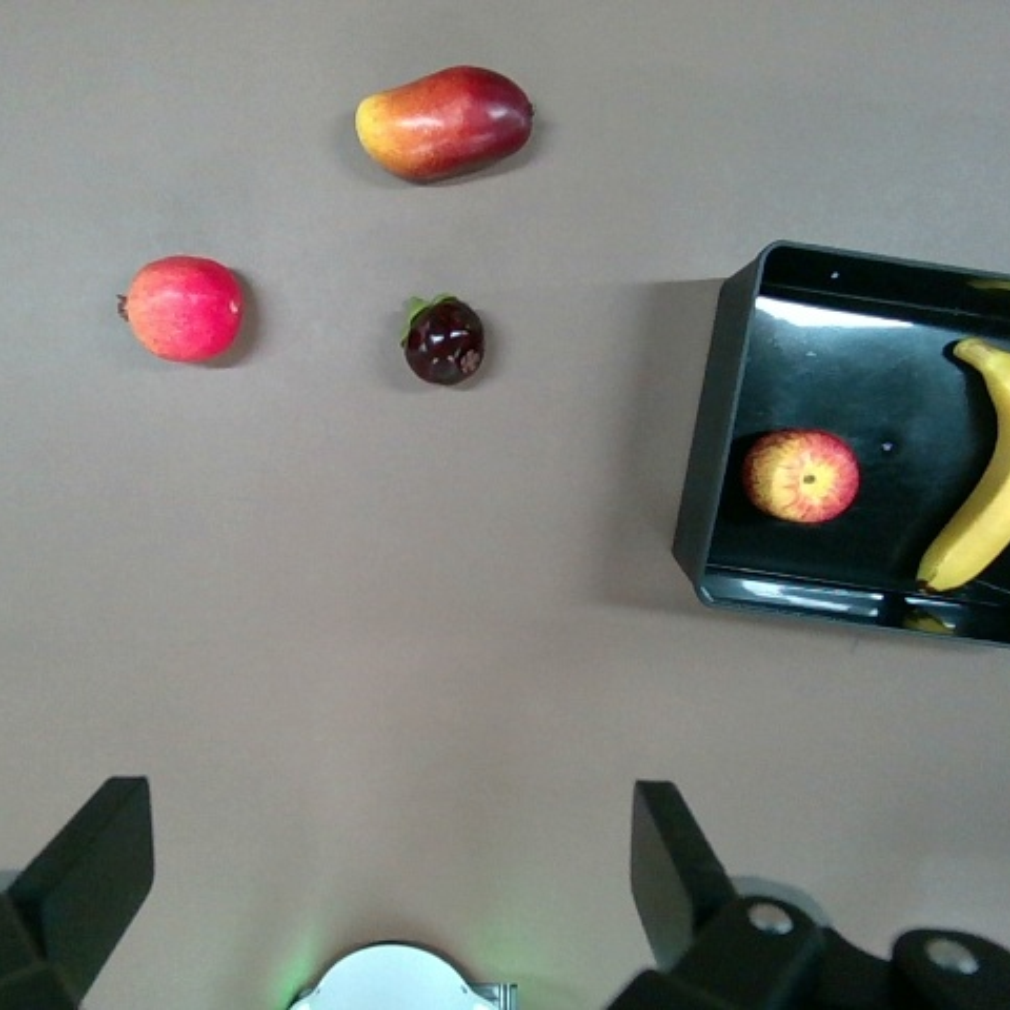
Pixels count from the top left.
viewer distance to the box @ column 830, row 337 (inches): 24
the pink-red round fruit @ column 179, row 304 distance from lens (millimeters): 556
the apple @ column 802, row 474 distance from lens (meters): 0.56
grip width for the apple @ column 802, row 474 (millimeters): 77
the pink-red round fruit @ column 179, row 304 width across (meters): 0.08
